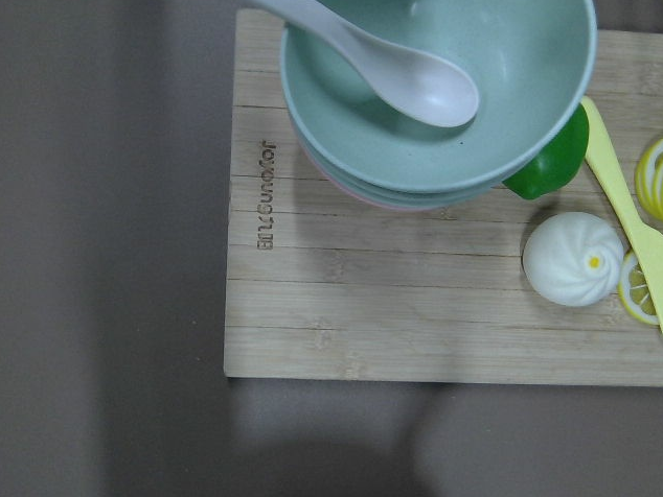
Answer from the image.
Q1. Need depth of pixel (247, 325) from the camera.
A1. Around 32.0 centimetres.

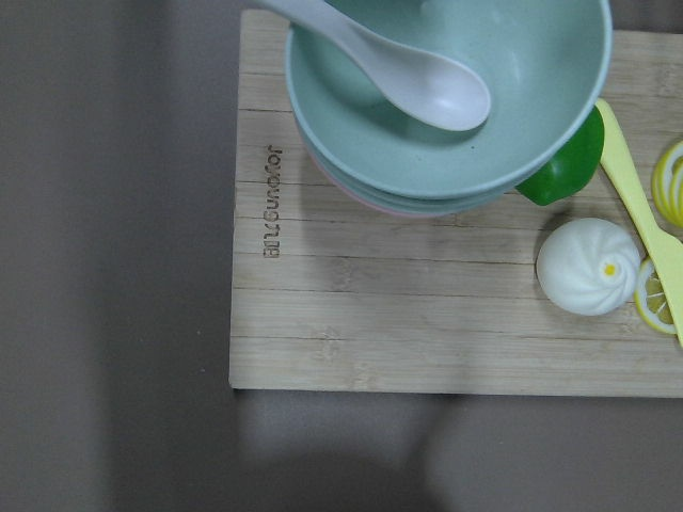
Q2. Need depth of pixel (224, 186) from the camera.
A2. Around 32.3 centimetres.

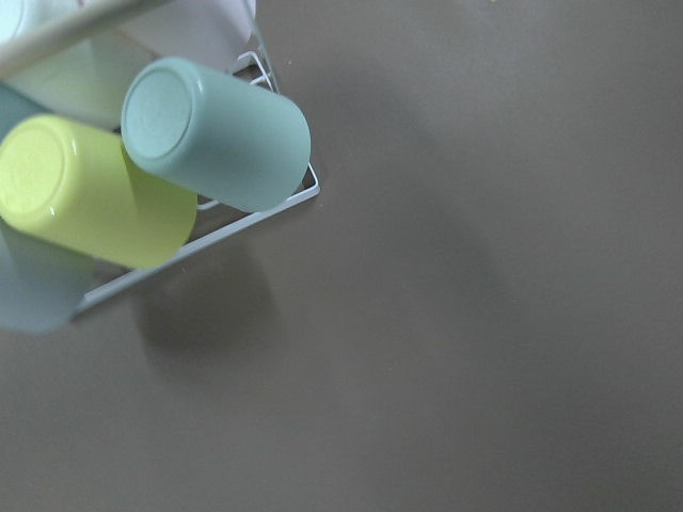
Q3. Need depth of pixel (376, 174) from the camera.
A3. Around 39.2 centimetres.

